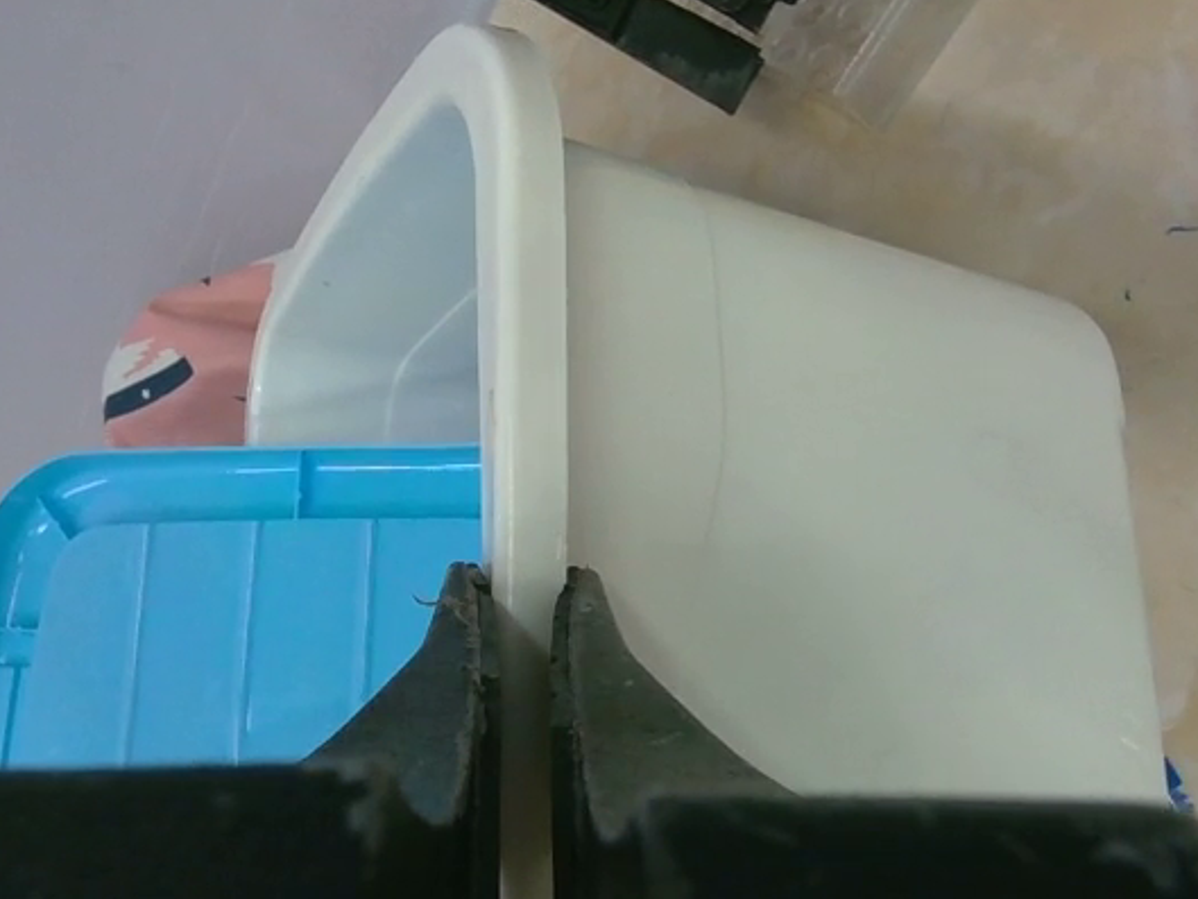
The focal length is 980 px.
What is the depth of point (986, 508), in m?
0.193
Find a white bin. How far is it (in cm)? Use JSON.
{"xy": [796, 422], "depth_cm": 17.6}
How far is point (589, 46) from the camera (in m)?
0.480
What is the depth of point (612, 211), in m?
0.169
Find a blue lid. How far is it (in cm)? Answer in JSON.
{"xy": [195, 617], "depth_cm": 25.5}
